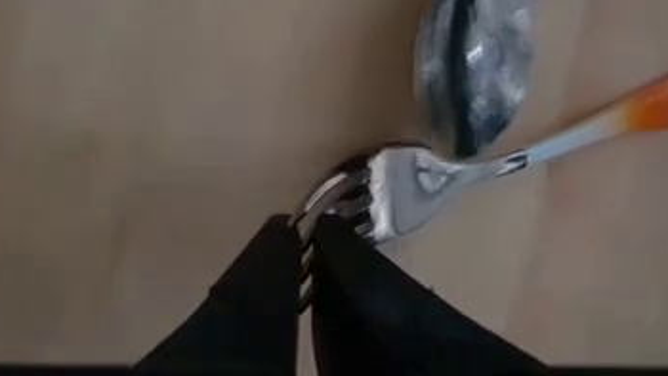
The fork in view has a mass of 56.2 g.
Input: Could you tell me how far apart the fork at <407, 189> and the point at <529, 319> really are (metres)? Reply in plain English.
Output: The distance is about 0.069 meters.
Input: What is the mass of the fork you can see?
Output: The fork has a mass of 56.2 g.
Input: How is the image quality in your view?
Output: Dim and rather blurry
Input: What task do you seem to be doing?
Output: I seem to be picking up or putting down a fork.
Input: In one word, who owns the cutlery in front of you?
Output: Unknown
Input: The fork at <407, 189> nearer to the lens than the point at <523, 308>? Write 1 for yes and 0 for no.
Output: 1
